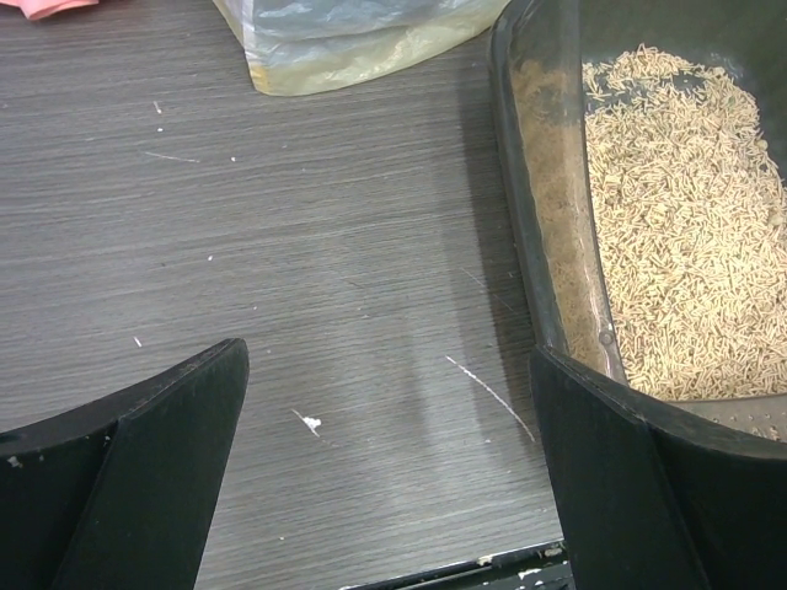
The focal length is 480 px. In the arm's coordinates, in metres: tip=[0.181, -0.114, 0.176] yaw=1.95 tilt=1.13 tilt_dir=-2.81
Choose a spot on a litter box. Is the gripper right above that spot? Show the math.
Litter box: at (545, 37)
Spot straight below the gripper: (362, 385)
Offset right in the image ≈ 0.099 m
Offset up in the image ≈ 0.197 m
Image right, in the arm's axes = (cos(yaw), sin(yaw)) = (cos(1.95), sin(1.95)) = (-0.370, 0.929)
Image up, in the arm's axes = (-sin(yaw), cos(yaw)) = (-0.929, -0.370)
Move = offset right × image right + offset up × image up = 0.099 × (-0.370, 0.929) + 0.197 × (-0.929, -0.370) = (-0.220, 0.019) m
New position = tip + move = (0.181, -0.114) + (-0.220, 0.019) = (-0.039, -0.095) m
Distance to move = √((-0.220)² + 0.019²) = 0.221 m
Lined up (within 0.02 m)? 0.221 ≥ 0.02, so no
